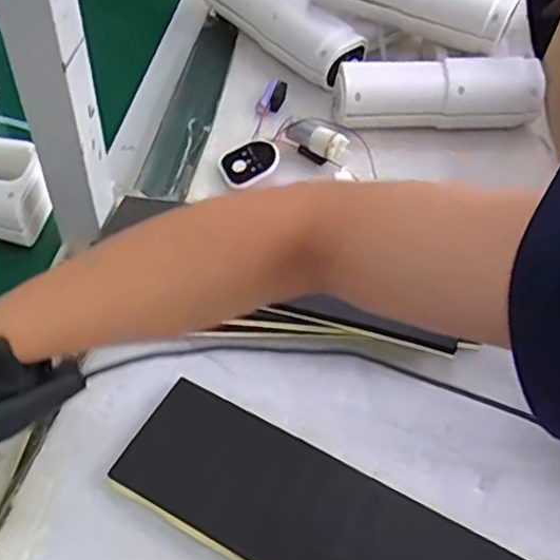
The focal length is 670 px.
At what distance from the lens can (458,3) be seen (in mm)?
714

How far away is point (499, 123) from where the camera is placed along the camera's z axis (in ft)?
2.29

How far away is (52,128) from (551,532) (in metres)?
0.45

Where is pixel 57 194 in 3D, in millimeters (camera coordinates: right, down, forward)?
(-182, -69, 545)

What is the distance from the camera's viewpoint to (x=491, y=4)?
0.71 meters

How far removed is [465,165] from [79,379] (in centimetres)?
46.9

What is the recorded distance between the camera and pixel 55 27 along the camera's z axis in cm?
42.7

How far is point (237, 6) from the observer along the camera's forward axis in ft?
2.67

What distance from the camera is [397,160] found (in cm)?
73.2

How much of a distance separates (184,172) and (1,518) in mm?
366

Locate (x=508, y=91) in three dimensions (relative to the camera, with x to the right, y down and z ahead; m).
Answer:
(0.232, -0.192, 0.698)

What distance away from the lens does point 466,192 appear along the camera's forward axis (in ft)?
1.10

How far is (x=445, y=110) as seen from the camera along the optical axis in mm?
707

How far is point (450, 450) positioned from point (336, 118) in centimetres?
38.6

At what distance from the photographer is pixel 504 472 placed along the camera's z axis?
485 mm

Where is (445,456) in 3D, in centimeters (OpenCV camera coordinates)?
(12.0, 12.9, 49.0)
